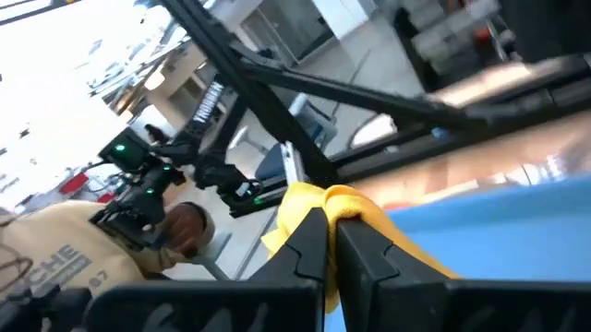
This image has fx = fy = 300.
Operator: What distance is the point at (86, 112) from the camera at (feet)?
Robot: 12.3
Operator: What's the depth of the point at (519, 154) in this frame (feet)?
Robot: 0.9
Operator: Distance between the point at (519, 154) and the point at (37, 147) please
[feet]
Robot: 14.5
